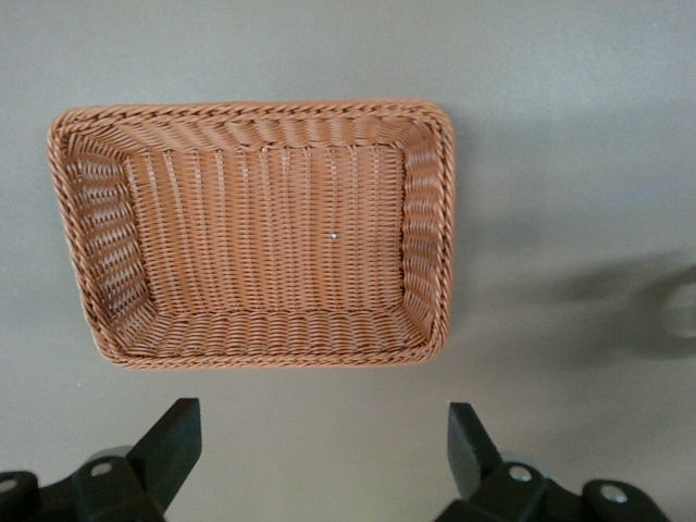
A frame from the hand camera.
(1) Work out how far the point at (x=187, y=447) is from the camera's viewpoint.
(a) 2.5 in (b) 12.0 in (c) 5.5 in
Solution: (c) 5.5 in
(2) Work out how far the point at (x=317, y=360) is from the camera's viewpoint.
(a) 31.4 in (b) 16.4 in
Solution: (b) 16.4 in
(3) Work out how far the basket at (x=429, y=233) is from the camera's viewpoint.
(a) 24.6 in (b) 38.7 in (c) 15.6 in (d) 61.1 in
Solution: (c) 15.6 in
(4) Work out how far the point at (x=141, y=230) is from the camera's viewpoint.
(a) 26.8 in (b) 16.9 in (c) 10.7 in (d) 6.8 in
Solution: (b) 16.9 in
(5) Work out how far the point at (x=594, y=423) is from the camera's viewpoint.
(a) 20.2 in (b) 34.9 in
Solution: (a) 20.2 in
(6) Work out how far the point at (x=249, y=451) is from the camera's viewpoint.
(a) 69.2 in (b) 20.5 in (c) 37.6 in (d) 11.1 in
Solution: (b) 20.5 in
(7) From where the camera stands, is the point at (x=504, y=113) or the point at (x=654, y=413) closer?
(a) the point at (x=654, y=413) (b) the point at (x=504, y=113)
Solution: (b) the point at (x=504, y=113)
